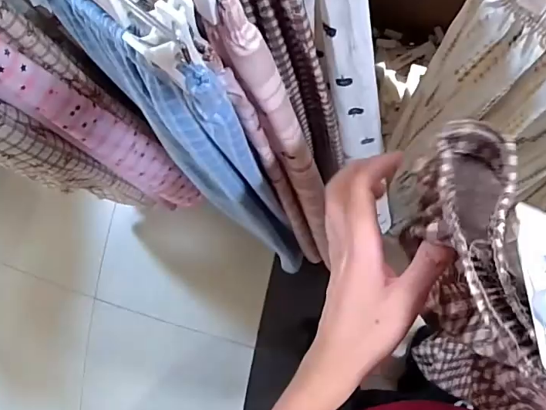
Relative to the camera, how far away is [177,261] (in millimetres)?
1394

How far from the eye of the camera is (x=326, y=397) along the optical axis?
0.289m

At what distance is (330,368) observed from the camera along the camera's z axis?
286mm

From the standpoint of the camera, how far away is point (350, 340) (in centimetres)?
28.1

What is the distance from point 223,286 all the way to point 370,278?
1069 millimetres

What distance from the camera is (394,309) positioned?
27.5 cm

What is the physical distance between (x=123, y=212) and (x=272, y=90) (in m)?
1.393

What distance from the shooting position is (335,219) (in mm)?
323

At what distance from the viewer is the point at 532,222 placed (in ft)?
0.765

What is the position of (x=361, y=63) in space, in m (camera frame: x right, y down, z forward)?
(0.091, -0.155, 0.495)

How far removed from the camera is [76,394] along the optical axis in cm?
155.9

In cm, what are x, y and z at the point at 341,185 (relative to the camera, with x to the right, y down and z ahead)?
(4.6, -1.3, 31.9)

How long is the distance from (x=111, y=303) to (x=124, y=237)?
0.744 ft

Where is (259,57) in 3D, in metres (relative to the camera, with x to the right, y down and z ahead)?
(-0.012, -0.099, 0.311)

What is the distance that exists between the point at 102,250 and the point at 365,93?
4.322 feet

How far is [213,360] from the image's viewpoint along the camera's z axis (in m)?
1.382
